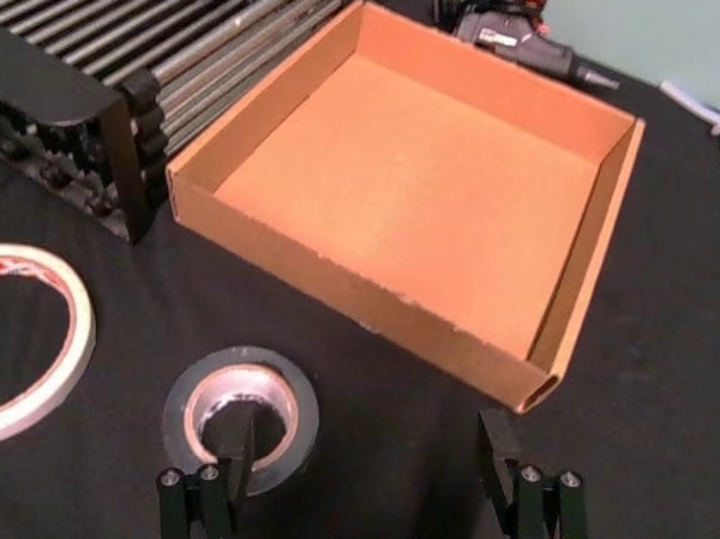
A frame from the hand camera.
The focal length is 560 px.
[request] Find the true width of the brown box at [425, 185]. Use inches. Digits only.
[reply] 7.9
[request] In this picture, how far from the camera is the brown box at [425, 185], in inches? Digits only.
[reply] 13.1
